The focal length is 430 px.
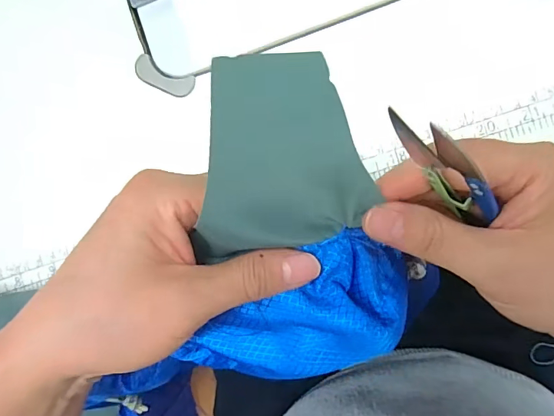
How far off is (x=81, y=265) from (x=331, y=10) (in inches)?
8.03

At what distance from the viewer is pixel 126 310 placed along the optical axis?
15.7 cm

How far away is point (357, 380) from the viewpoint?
13.51 inches

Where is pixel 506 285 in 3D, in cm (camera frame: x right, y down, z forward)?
(9.1, 3.1, 17.1)

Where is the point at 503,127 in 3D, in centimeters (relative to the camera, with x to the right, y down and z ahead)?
(13.1, -4.6, 24.9)

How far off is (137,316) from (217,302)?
30 millimetres

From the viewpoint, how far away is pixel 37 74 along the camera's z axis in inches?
26.33

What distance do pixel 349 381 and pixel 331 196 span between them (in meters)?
0.224

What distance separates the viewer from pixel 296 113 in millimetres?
162

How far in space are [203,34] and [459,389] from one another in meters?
0.307

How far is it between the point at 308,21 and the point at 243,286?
175mm

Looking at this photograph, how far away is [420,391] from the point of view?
31.4 centimetres

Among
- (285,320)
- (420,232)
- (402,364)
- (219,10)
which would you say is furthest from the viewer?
(402,364)

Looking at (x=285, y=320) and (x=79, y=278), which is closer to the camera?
(x=79, y=278)

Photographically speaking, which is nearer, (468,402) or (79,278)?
(79,278)

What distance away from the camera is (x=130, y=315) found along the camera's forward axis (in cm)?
15.7

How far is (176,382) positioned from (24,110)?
0.494 meters

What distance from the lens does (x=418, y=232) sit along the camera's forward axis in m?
0.179

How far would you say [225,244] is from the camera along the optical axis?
17.2cm

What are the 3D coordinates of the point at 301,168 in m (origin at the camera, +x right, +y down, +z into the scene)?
(0.010, -0.016, 0.170)

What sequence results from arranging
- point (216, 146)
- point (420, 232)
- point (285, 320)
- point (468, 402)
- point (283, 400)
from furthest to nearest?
point (283, 400), point (468, 402), point (285, 320), point (420, 232), point (216, 146)

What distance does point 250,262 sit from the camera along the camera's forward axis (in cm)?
17.6

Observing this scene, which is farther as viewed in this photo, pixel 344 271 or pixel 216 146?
pixel 344 271
